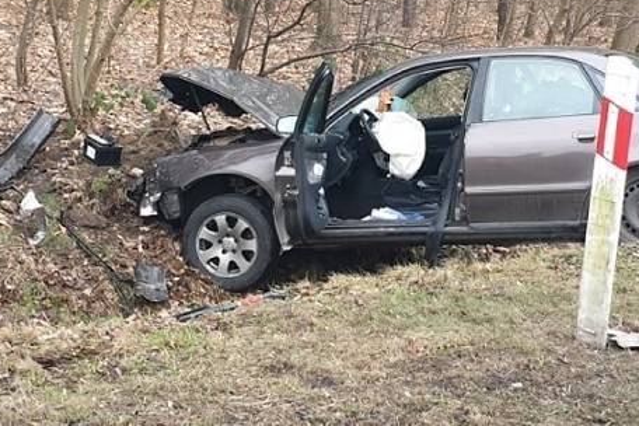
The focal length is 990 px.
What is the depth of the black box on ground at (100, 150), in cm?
853.1
